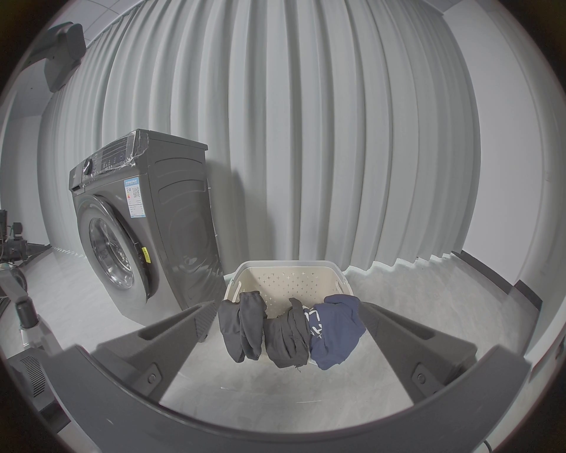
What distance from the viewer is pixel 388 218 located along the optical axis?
3.098 ft

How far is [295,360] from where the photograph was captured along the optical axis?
364mm

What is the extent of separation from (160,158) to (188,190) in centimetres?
17.6

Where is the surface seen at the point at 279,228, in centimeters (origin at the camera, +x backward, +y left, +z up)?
(-92.2, 2.3, -1.2)

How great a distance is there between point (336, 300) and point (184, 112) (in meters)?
1.15

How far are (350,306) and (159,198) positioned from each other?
1.996 ft

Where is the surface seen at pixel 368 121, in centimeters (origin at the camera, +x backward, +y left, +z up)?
(-73.2, -50.6, 62.8)

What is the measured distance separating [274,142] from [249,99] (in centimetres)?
27.2

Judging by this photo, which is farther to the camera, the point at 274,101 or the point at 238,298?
the point at 274,101

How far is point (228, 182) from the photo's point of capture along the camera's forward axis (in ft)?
2.80

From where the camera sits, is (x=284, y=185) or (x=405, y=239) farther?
(x=405, y=239)

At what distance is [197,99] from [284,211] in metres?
0.86

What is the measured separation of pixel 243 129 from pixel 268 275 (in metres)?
0.72

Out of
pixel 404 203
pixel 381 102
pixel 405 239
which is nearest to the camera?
pixel 381 102

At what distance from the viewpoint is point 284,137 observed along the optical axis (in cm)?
72.9

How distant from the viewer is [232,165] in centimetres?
82.9

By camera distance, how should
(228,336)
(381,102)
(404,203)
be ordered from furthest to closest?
1. (404,203)
2. (381,102)
3. (228,336)

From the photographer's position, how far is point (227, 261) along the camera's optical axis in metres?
0.96

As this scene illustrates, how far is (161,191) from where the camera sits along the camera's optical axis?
37.4 cm

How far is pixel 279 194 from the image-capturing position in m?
0.85

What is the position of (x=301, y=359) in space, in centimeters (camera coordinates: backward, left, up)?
(-35.4, -5.2, -38.4)

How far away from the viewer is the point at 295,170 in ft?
2.63

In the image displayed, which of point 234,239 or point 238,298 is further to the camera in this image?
point 234,239
